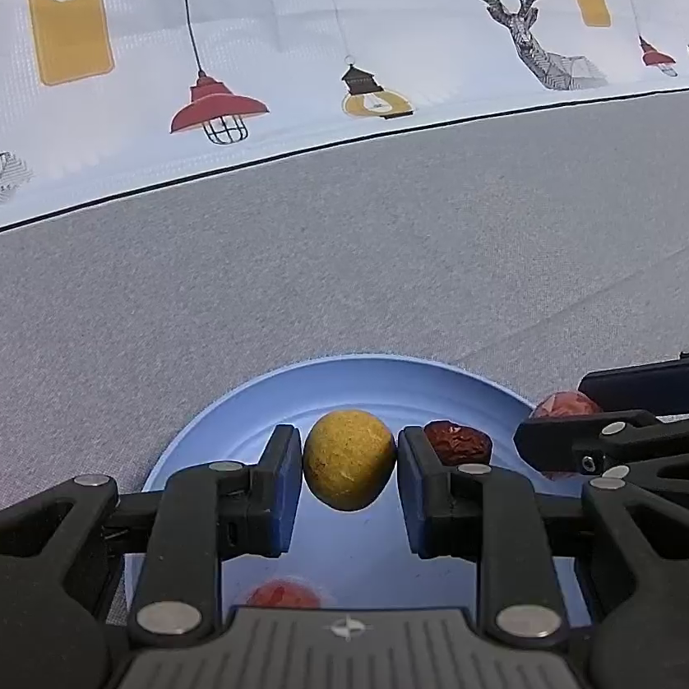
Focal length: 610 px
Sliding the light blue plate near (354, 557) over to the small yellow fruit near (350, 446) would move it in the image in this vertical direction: up.
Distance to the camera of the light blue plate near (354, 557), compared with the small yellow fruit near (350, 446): farther.
